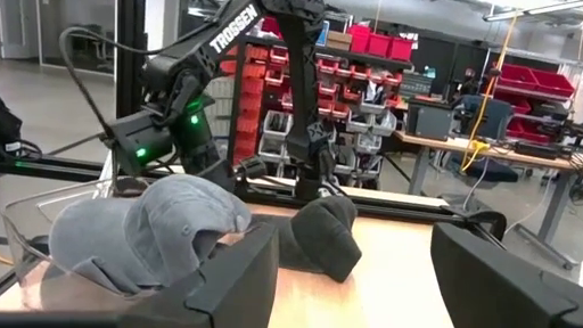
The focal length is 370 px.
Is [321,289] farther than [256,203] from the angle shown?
No

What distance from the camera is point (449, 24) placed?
15.984 feet

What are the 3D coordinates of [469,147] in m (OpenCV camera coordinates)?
(1.165, -0.108, 2.309)

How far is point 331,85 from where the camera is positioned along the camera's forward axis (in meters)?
2.36

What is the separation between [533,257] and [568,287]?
320.2 centimetres

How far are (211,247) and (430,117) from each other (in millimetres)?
2321

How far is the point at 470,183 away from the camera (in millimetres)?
2789

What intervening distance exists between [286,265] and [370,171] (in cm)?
199.9

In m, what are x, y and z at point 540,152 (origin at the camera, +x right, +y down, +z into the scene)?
(1.791, -0.088, 2.495)

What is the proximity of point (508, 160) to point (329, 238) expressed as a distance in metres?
2.26

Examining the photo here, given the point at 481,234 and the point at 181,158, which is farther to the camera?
the point at 481,234

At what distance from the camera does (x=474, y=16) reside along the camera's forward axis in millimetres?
4820

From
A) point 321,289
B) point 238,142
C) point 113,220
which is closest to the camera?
point 113,220

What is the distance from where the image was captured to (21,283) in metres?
0.42

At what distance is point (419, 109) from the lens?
236.4 centimetres

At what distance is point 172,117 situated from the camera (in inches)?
19.79

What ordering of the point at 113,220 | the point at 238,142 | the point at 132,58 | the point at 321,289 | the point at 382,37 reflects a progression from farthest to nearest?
the point at 238,142, the point at 382,37, the point at 132,58, the point at 321,289, the point at 113,220

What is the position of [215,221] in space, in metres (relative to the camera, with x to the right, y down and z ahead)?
(-0.067, 0.052, 0.332)

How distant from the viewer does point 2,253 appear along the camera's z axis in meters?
1.95

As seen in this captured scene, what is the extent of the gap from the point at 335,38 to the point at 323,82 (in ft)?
0.91

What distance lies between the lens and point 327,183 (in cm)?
76.8

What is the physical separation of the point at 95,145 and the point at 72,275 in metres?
3.55

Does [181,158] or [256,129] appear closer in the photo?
[181,158]
